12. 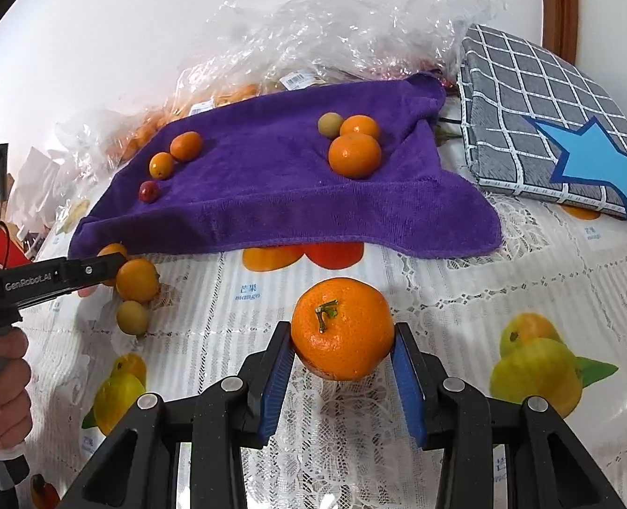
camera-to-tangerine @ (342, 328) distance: 9.6 cm
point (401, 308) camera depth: 14.6 cm
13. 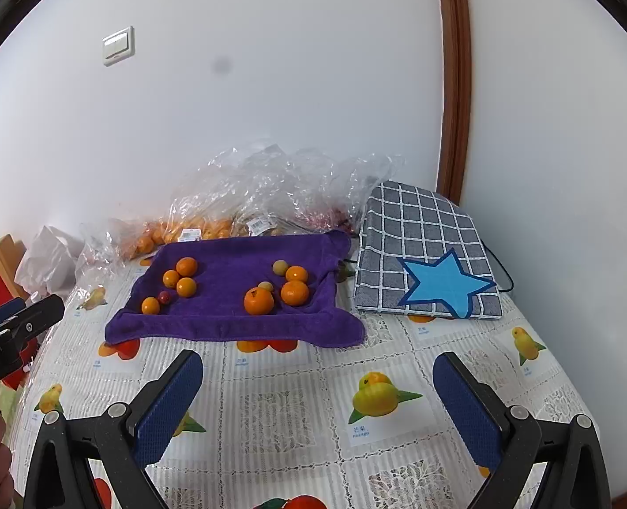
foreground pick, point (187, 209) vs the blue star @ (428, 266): the blue star @ (428, 266)
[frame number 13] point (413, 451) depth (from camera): 20.8 cm
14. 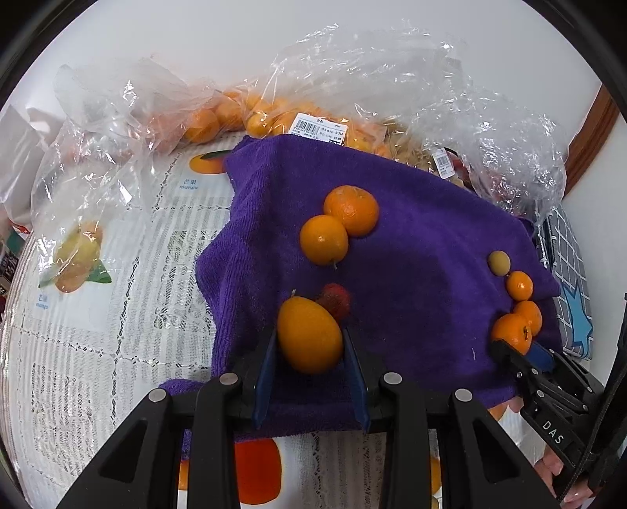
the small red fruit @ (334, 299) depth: 13.4 cm
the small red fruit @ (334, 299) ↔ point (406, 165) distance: 15.8 cm
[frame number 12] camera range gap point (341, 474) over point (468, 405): 3.8 cm
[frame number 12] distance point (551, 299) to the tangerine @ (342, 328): 12.7 cm
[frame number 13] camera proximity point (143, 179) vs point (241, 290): point (241, 290)
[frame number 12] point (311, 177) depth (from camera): 22.7 cm
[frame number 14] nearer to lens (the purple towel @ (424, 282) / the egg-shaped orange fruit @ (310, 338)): the egg-shaped orange fruit
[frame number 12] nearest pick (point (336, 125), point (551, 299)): point (551, 299)
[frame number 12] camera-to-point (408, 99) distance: 23.3 cm
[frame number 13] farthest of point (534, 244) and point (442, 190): point (442, 190)
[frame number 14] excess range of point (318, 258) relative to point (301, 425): 6.5 cm
